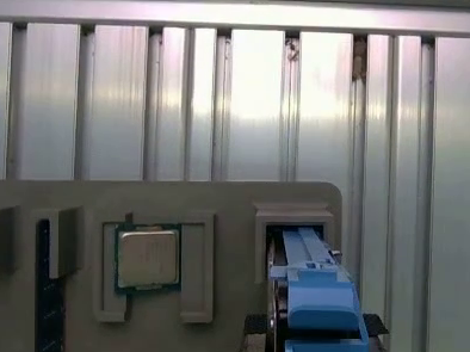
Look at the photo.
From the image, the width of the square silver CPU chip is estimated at 3 cm.
